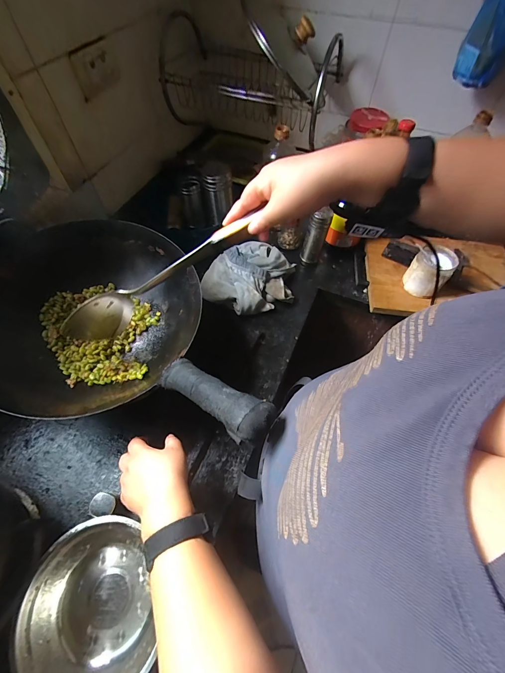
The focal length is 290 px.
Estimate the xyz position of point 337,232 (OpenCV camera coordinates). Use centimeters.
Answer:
(22.8, -27.8, 78.3)

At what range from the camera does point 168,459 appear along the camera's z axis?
0.40m

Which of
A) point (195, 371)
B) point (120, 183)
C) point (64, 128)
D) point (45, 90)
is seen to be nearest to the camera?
point (195, 371)

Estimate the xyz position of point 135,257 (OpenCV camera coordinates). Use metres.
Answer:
(-0.240, -0.162, 0.601)

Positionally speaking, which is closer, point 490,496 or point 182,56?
point 490,496

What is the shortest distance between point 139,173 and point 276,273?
0.51 m

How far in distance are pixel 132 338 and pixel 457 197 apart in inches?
21.61

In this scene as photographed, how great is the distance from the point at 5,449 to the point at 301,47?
3.444 feet

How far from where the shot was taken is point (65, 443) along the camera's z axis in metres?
0.54

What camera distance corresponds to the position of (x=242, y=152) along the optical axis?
1.00 metres

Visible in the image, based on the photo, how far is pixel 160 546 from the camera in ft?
1.02

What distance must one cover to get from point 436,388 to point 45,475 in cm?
61.1

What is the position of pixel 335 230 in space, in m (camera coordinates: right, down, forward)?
(0.222, -0.283, 0.781)

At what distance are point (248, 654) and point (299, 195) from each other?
1.409ft

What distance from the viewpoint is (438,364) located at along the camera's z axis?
6.81 inches

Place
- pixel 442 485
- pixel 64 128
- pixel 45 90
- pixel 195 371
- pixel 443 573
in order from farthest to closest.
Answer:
pixel 64 128 → pixel 45 90 → pixel 195 371 → pixel 442 485 → pixel 443 573

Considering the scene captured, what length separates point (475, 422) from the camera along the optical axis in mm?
146

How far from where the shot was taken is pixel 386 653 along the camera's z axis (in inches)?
4.33

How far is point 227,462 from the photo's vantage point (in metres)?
0.54

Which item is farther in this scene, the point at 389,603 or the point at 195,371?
the point at 195,371

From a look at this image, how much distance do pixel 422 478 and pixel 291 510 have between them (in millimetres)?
73

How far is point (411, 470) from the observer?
0.475 ft

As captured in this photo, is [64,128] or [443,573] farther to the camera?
[64,128]
